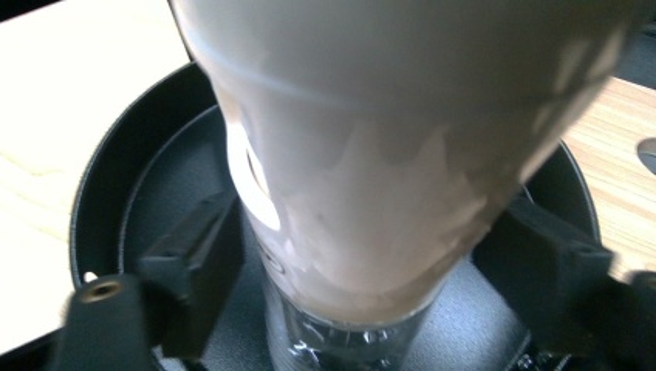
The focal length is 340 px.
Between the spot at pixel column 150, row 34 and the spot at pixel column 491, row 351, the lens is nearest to the spot at pixel column 491, row 351.
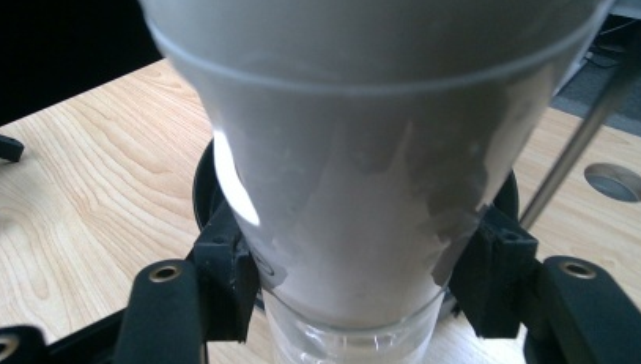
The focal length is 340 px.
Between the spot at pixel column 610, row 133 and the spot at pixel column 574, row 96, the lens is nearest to the spot at pixel column 610, row 133.
